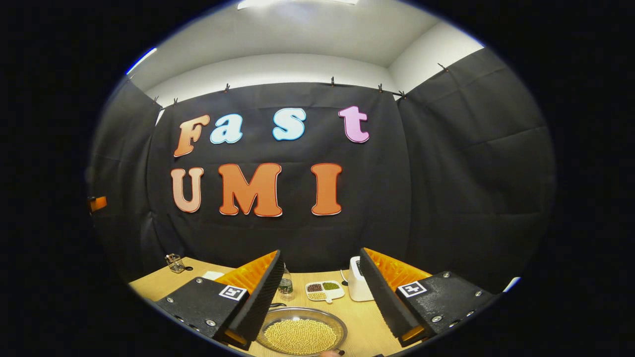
In this image, the depth of the spot at pixel (x=254, y=206) is roughly 30 inches.
The spot at pixel (x=370, y=76) and the spot at pixel (x=403, y=157) differ in depth, and the closer of them is the spot at pixel (x=403, y=157).
A straight line from the spot at pixel (x=308, y=198) to the spot at pixel (x=370, y=76) would be 56 inches long.
Between the spot at pixel (x=259, y=93) and the spot at pixel (x=185, y=156), the distance is 26 inches.
